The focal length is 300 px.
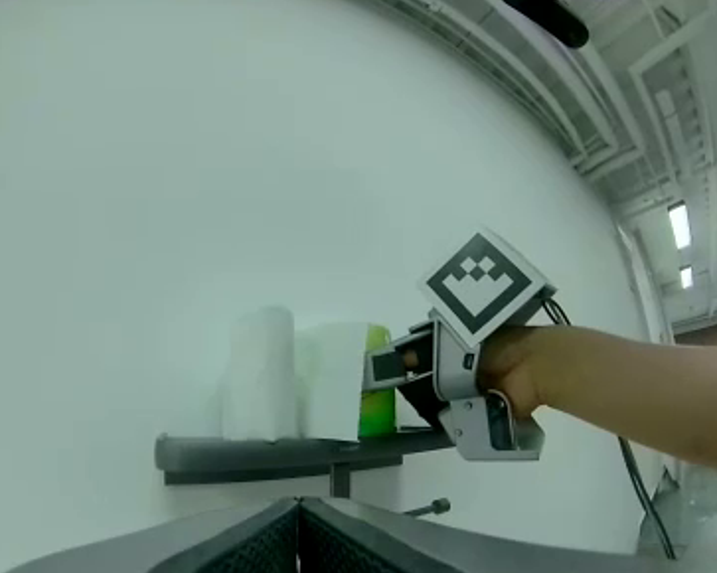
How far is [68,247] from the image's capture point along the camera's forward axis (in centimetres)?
22.1

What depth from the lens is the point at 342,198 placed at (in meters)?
0.46

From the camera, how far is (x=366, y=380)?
228mm

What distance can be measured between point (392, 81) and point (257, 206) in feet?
2.02

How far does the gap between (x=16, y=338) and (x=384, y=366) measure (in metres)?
0.34

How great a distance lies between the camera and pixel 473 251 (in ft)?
0.67

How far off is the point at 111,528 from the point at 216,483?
0.11m

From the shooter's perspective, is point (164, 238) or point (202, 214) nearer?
point (164, 238)

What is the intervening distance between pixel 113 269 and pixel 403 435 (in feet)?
1.07

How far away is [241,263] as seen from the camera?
0.32 m

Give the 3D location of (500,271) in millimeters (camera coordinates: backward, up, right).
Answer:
(-190, 11, 90)

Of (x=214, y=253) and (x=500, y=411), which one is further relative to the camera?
(x=214, y=253)

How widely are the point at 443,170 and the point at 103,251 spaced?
0.66 metres

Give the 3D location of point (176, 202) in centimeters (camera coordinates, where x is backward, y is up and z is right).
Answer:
(-30.8, 10.6, -20.3)

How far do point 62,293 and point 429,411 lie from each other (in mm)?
362

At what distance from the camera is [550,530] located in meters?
0.49

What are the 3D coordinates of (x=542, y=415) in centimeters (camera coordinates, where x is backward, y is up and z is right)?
(-57.2, -25.5, 40.5)

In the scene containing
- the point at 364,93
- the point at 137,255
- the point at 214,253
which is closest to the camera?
the point at 137,255

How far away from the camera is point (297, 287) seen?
35.1 centimetres

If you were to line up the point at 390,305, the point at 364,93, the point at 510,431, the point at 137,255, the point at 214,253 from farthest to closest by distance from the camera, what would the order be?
the point at 364,93 > the point at 390,305 > the point at 214,253 > the point at 137,255 > the point at 510,431

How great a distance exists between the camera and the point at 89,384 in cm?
18.9

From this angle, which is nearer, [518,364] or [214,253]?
[518,364]

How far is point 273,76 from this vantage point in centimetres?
50.4
